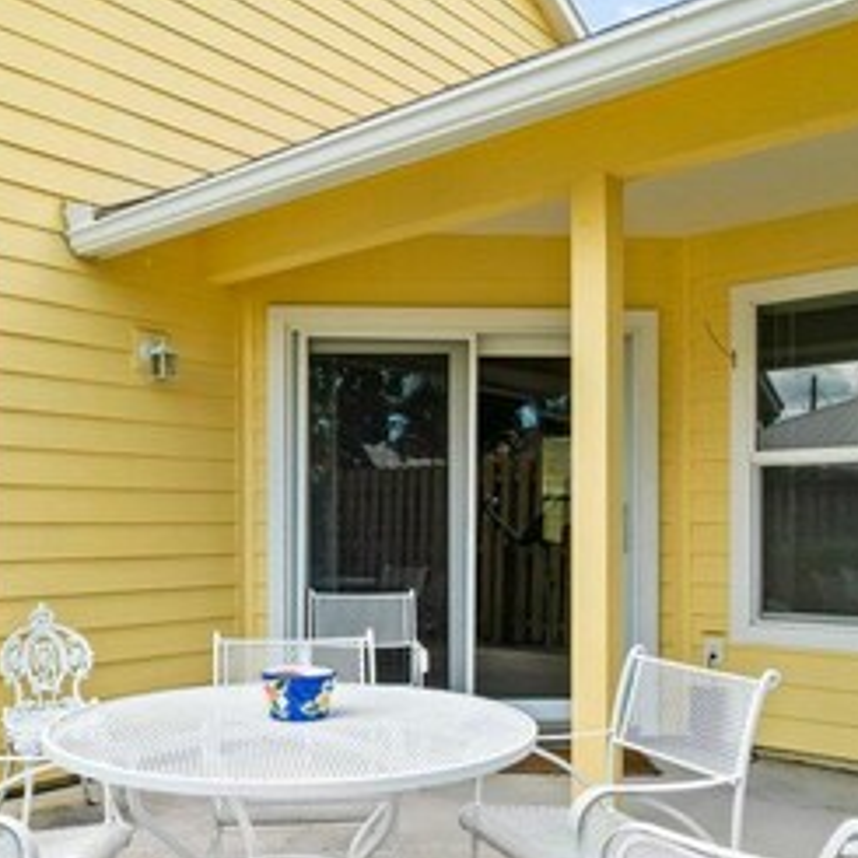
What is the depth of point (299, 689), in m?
2.641
